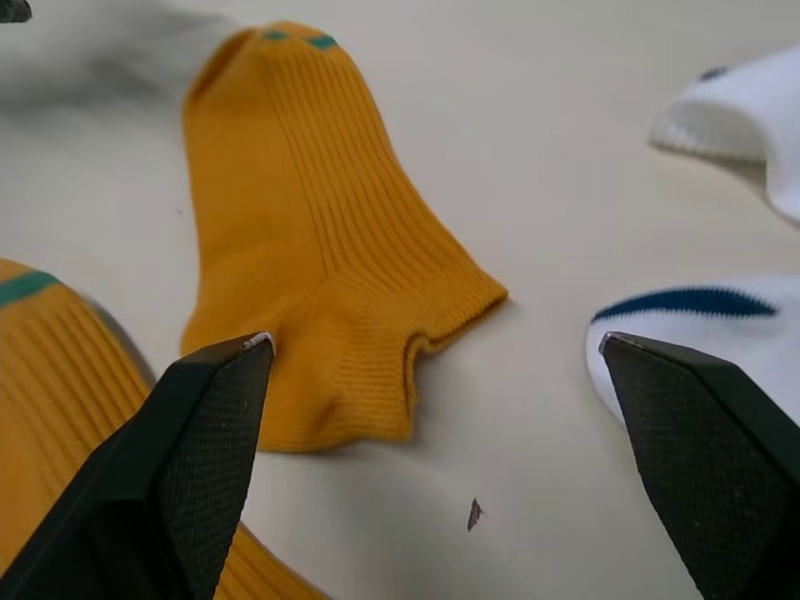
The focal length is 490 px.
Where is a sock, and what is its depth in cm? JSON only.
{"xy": [326, 255], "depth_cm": 17.2}
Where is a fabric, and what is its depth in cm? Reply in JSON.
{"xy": [738, 113], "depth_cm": 18.2}
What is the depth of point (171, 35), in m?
0.272
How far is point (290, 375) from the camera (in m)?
0.145
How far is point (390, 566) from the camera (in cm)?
11.7
